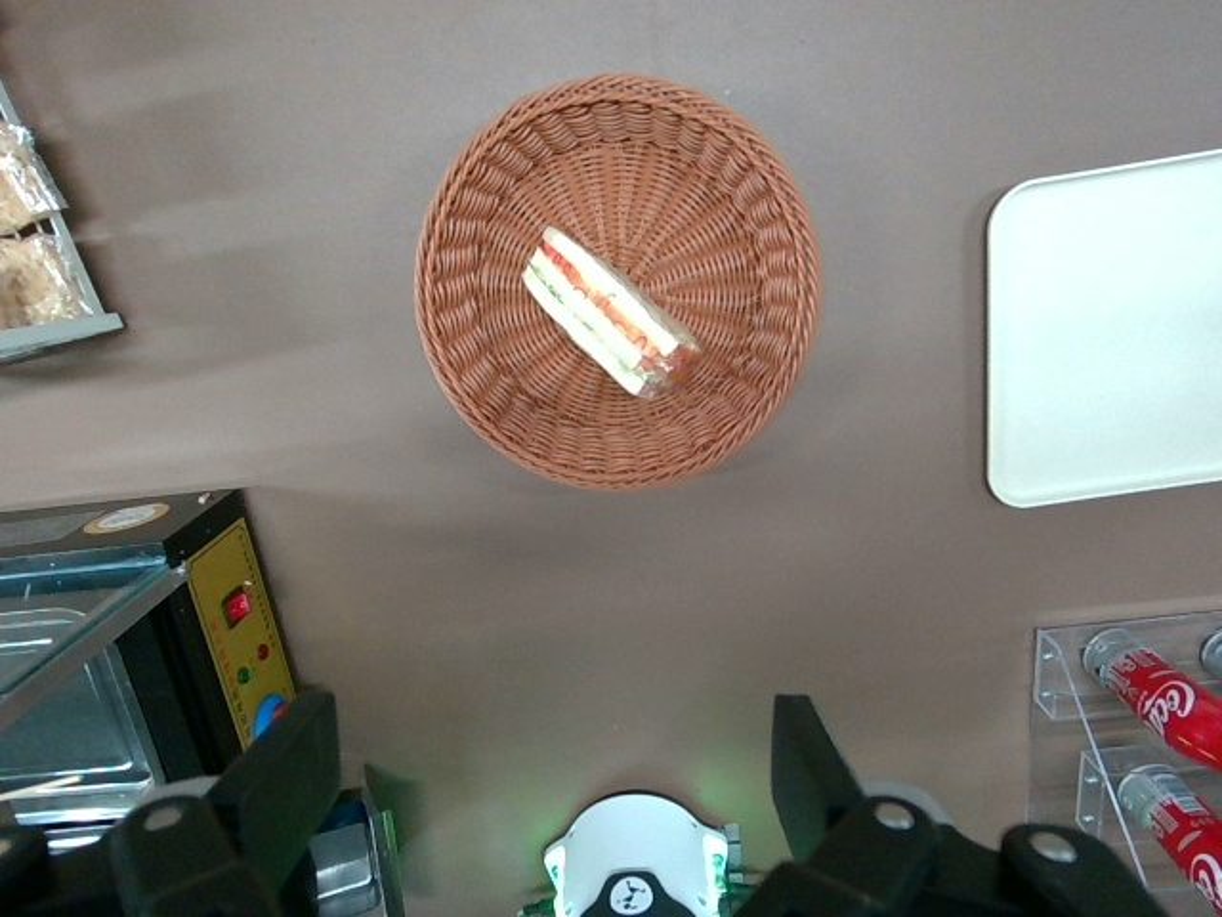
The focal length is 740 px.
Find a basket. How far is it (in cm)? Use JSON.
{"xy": [476, 363], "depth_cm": 58.1}
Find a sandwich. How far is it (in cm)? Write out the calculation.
Pixel: (608, 312)
Edges: (578, 346), (629, 284)
Size in pixels = √((629 - 578)² + (346 - 284)²) = 80 px
Physical size ≈ 5.4 cm
Distance = focal length × physical size / size in pixels = 740 × 5.4 / 80 = 50.0 cm
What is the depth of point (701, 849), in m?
0.707
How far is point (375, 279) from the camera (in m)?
0.590
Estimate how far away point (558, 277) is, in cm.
52.8
